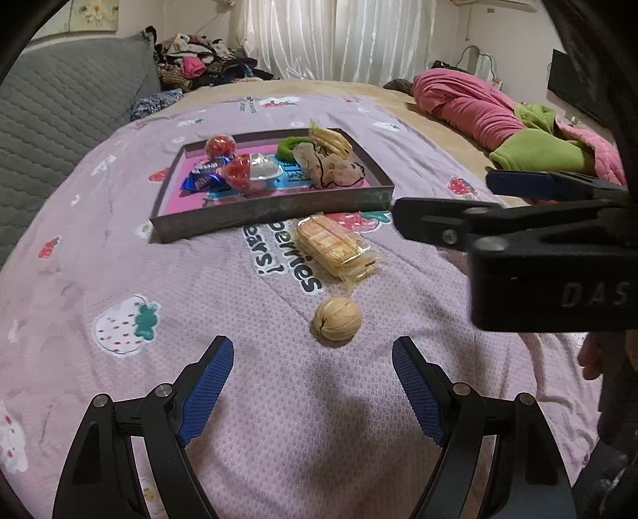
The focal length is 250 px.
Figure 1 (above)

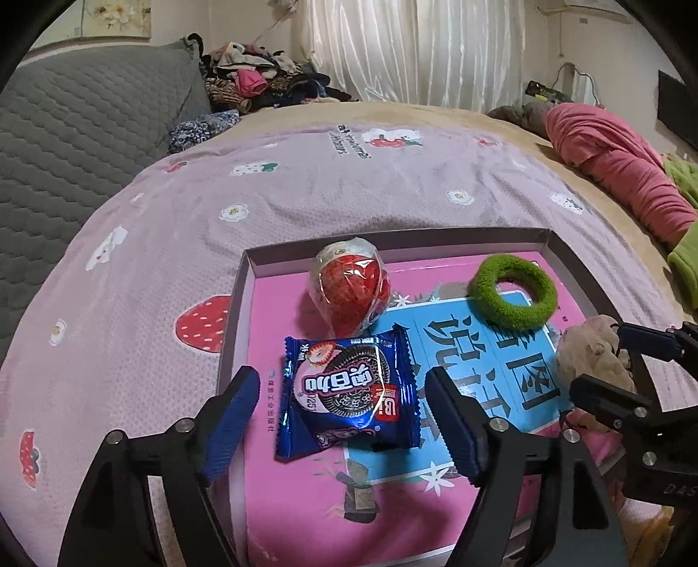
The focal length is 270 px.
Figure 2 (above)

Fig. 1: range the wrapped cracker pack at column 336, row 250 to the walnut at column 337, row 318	6.5 centimetres
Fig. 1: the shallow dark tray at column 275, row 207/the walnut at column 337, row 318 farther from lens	The shallow dark tray
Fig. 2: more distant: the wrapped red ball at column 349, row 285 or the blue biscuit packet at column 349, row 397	The wrapped red ball
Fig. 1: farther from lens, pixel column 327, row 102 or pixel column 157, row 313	Pixel column 327, row 102
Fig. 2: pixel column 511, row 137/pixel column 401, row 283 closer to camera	Pixel column 401, row 283
